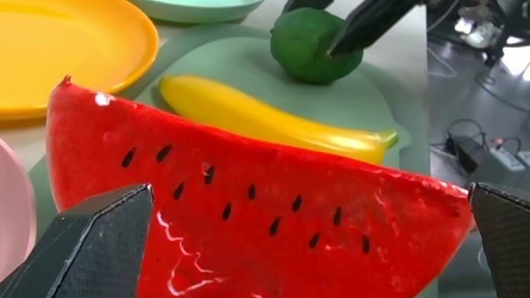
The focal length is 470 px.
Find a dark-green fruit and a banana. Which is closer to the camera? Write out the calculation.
Dark-green fruit: pixel (305, 32), depth ≈ 32.6 cm
Banana: pixel (207, 102), depth ≈ 27.0 cm
Compare the depths: 27.0 < 32.6
Closer: banana
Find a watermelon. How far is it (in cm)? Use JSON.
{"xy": [284, 246], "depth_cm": 16.0}
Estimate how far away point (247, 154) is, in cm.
15.8
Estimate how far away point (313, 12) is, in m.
0.33
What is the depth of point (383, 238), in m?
0.16
